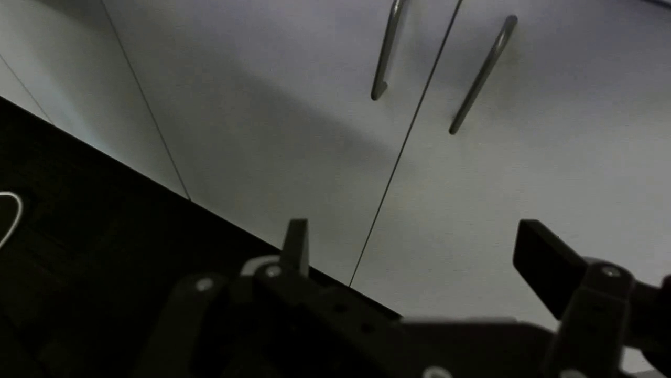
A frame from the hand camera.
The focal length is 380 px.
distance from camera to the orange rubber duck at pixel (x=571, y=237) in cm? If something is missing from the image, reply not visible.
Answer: not visible
The can at pixel (x=557, y=77) — depth in cm? If something is missing from the image, reply not visible.
Answer: not visible
Depth reading at the slim metal handle at pixel (x=483, y=78) in cm? If something is missing from the image, reply not visible.
Answer: Its depth is about 30.0 cm.
